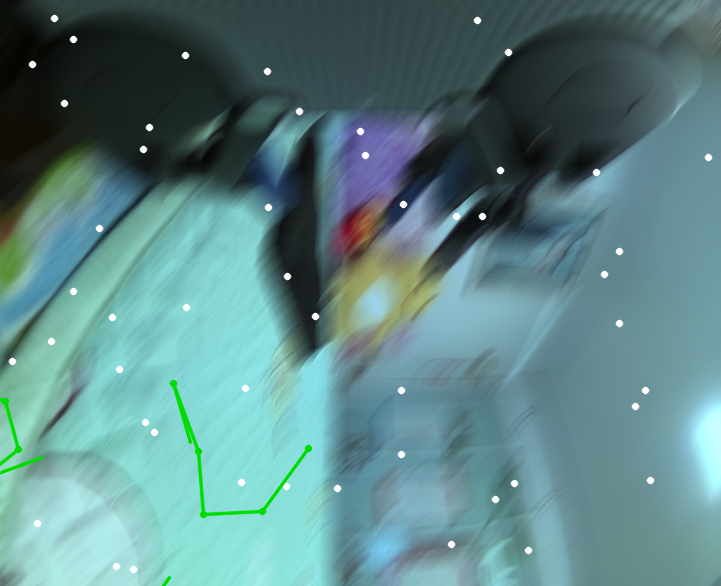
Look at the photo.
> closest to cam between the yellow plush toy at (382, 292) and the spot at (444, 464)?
the yellow plush toy at (382, 292)
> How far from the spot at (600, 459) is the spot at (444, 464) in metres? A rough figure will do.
1.3 meters
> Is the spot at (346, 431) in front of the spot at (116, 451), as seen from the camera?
no
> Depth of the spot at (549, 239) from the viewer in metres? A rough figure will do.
2.0 meters
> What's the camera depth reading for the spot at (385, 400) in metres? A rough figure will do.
2.9 meters
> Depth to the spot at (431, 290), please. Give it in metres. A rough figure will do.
1.8 meters
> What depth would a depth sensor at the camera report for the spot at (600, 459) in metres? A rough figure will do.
1.8 meters
